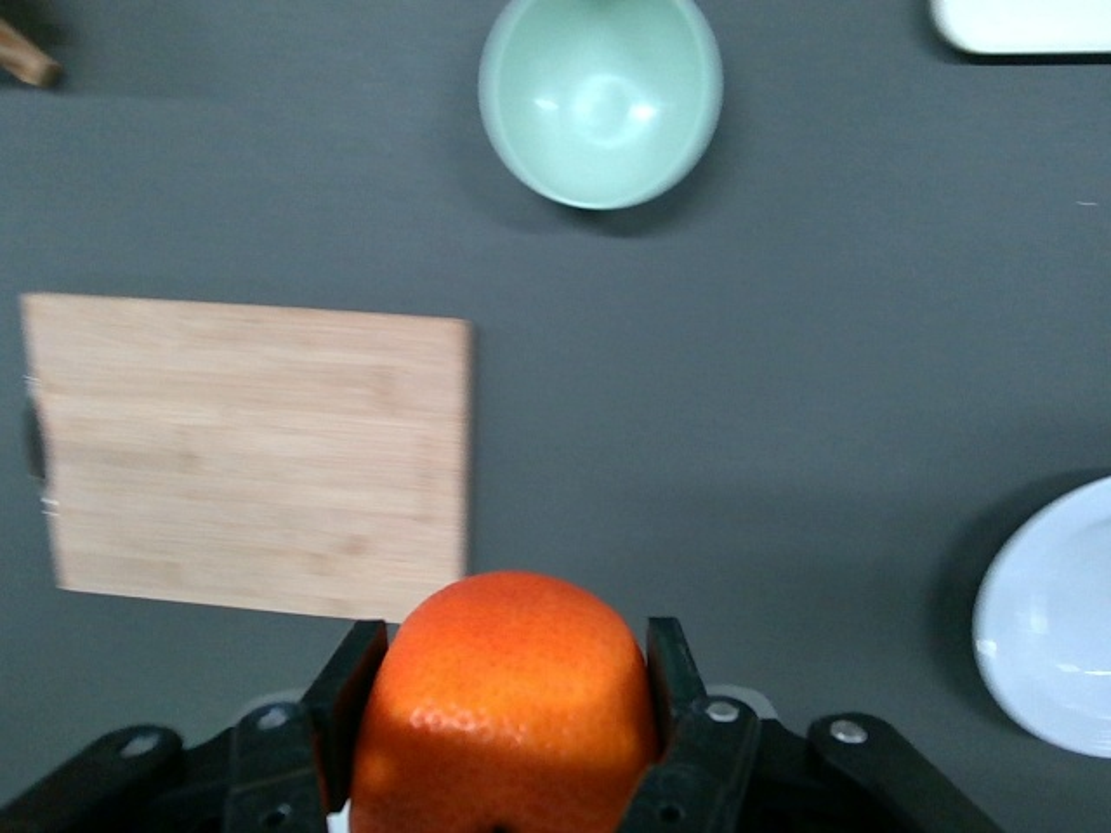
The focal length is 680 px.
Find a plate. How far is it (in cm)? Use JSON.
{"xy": [1044, 603], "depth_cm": 48.0}
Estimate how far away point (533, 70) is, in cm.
42.3
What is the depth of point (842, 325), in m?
0.465
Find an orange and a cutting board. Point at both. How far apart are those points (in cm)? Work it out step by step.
Orange: pixel (507, 719), depth: about 12.4 cm
Cutting board: pixel (264, 459), depth: about 50.5 cm
Gap in the image plane: about 21.5 cm
Depth gap = 50.5 - 12.4 = 38.1 cm
Distance = sqrt(gap in the image plane^2 + depth gap^2) = sqrt(21.5^2 + 38.1^2) = 43.7 cm
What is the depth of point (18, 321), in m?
0.511
